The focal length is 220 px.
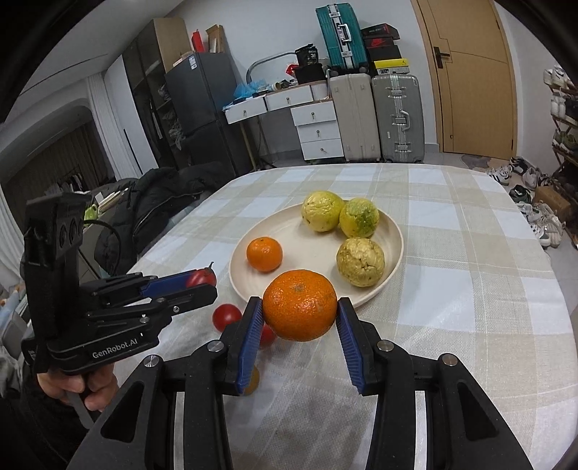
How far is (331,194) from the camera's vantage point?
274 mm

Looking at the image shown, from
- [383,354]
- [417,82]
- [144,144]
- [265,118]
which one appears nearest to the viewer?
[383,354]

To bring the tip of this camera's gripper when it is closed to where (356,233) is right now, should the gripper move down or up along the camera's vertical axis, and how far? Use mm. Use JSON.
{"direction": "up", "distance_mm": 57}

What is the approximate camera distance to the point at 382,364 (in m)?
0.066

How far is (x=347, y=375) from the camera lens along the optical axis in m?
0.149

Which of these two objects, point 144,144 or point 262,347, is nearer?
point 262,347

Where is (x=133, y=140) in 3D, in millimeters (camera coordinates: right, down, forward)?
(-2402, -1592, 2247)

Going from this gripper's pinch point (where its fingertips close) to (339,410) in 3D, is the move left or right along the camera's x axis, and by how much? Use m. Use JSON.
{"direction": "right", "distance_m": 0.027}

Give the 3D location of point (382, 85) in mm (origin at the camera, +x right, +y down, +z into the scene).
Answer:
(584, -1162, 1162)

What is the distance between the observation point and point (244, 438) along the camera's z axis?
12.0 centimetres

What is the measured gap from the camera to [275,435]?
11.9cm

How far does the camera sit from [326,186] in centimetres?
41.8

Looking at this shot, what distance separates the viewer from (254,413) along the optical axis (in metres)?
0.136

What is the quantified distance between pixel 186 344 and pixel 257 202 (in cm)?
30.8

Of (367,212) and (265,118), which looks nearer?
(367,212)

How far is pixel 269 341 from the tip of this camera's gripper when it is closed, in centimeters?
7.1

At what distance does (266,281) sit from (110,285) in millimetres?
168

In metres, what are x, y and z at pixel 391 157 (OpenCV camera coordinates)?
(0.718, -0.725, 1.513)

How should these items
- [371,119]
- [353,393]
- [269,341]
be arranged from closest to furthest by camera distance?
1. [353,393]
2. [269,341]
3. [371,119]

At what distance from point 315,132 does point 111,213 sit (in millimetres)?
1594

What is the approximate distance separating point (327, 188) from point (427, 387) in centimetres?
38.8

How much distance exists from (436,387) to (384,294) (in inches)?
5.98

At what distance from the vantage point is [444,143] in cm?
164.8

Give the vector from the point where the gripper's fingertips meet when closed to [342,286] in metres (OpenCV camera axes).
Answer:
(0.041, -0.001, 0.087)

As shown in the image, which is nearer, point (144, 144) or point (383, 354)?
point (383, 354)

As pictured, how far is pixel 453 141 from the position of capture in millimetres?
1587

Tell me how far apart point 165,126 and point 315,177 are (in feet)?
9.308
